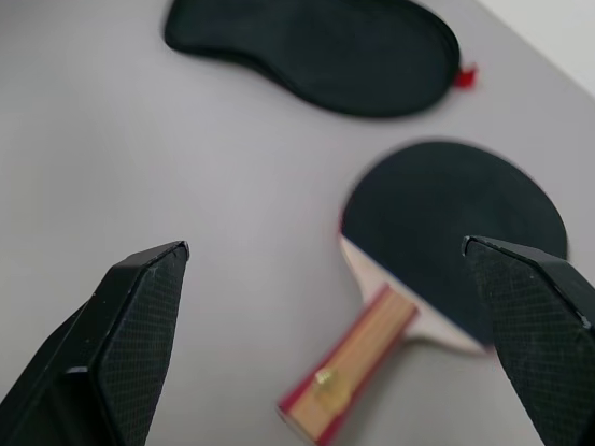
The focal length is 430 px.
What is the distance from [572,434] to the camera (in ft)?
0.227

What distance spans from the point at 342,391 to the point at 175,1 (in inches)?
14.63

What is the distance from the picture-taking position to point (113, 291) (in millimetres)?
72

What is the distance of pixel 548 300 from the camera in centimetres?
7.5

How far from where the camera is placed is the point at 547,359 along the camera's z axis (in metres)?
0.076

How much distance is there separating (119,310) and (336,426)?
17.2 cm

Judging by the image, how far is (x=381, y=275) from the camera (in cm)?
26.7

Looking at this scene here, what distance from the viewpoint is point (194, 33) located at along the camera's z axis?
36.9 cm

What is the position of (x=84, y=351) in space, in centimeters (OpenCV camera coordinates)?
(-3.1, 1.9, 6.1)

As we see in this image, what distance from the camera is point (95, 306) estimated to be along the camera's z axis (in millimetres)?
69

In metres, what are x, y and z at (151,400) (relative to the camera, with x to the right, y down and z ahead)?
(-0.027, 0.033, 0.079)

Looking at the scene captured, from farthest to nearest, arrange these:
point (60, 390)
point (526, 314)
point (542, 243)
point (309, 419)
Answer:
1. point (542, 243)
2. point (309, 419)
3. point (526, 314)
4. point (60, 390)

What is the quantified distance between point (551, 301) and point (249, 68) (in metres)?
0.338

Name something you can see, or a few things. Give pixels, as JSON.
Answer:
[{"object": "table tennis paddle", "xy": [448, 238]}]

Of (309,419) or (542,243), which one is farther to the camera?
(542,243)

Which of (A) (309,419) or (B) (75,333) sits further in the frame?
(A) (309,419)

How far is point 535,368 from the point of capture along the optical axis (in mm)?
79

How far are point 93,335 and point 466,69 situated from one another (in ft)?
1.305
